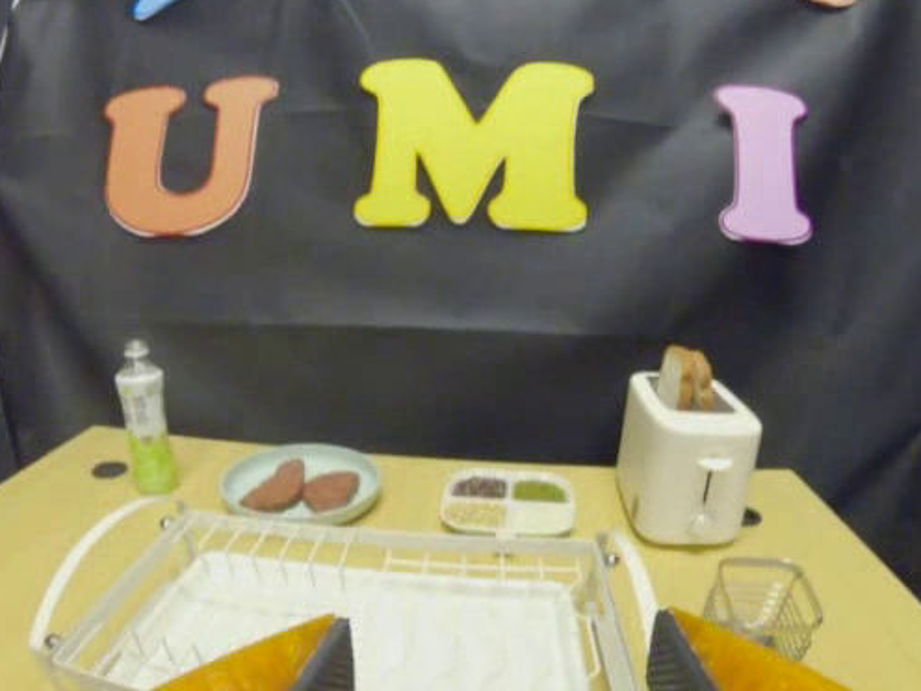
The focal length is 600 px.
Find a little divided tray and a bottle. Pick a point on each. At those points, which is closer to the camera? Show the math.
Little divided tray: at (509, 502), depth ≈ 70.1 cm
Bottle: at (145, 418), depth ≈ 61.2 cm
Compare the depths: 61.2 < 70.1
Closer to the camera: bottle
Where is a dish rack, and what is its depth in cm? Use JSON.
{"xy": [448, 647], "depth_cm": 44.3}
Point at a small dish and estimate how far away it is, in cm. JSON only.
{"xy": [301, 483], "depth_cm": 69.5}
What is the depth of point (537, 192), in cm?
83.3
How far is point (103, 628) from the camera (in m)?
0.386
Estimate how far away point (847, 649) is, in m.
0.427
